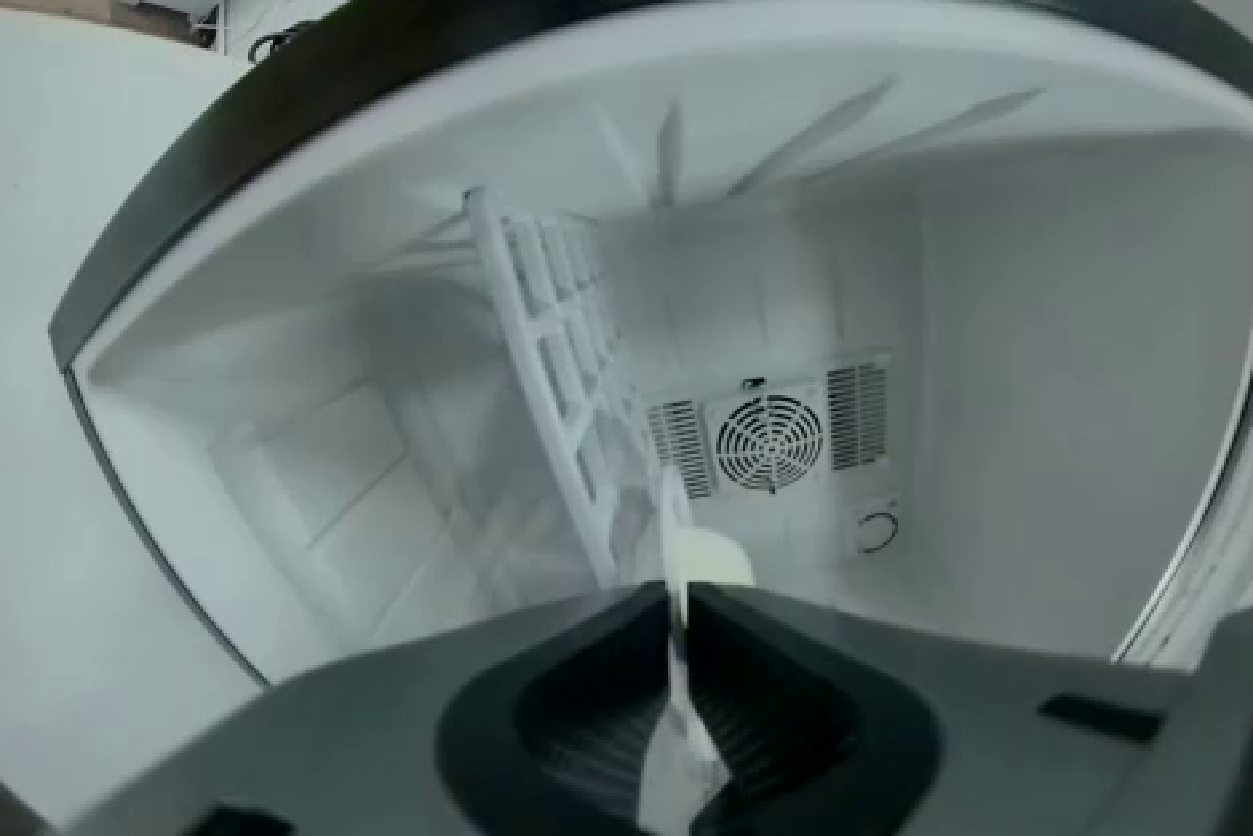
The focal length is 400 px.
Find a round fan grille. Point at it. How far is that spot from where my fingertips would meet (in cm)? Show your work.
Where the fingertips would meet: pixel (709, 571), depth ≈ 11.0 cm
Round fan grille: pixel (770, 442), depth ≈ 29.0 cm
Ahead = object depth - fingertip depth = 29.0 - 11.0 = 18.0 cm
Right of the fingertips ≈ 5.7 cm
Down from the fingertips ≈ -1.2 cm
Total distance = sqrt(ahead^2 + right^2 + down^2) = sqrt(18.0^2 + 5.7^2 + (-1.2)^2) = 18.9 cm
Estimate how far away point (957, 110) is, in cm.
7.5
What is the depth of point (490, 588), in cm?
30.1
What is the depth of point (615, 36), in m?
0.04
